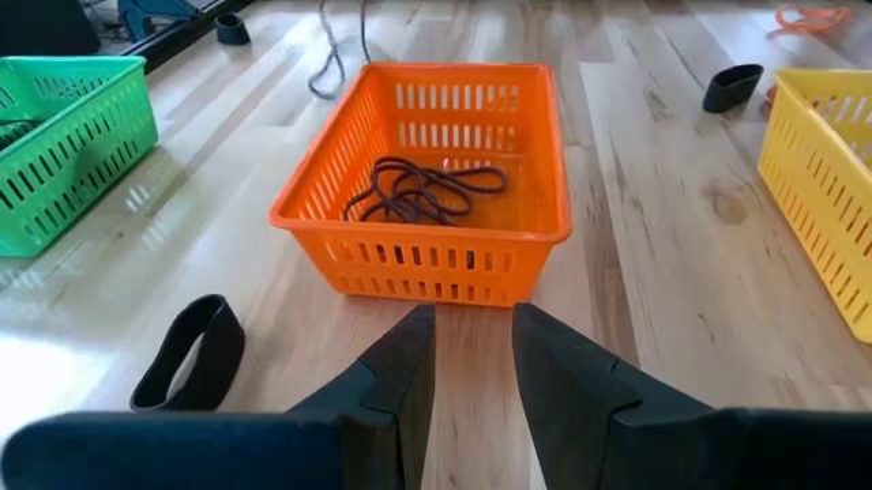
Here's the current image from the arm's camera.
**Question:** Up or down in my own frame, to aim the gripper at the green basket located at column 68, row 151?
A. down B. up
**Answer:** B

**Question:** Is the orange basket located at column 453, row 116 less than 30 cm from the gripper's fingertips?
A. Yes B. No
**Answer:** A

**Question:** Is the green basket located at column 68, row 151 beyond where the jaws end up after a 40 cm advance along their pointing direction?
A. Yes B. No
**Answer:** B

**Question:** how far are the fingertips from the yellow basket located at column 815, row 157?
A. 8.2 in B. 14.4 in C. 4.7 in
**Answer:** A

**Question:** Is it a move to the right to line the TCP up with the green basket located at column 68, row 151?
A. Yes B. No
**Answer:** B

